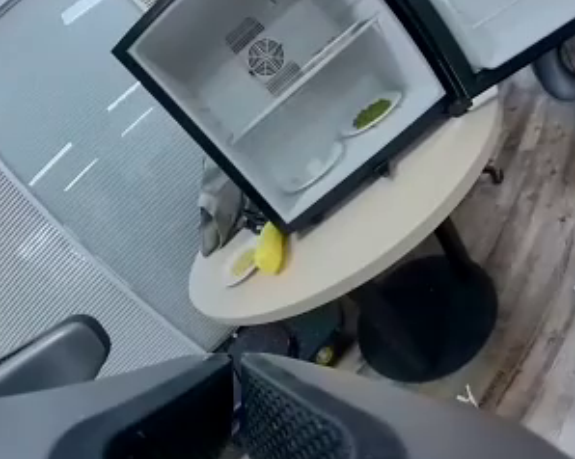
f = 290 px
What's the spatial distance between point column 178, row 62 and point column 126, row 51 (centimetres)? 16.5 centimetres
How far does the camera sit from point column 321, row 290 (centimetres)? 41.9 centimetres
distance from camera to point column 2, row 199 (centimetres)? 104.8 centimetres
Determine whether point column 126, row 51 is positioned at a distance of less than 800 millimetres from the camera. yes
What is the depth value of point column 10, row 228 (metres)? 1.083 metres
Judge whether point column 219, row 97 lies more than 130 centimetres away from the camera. no
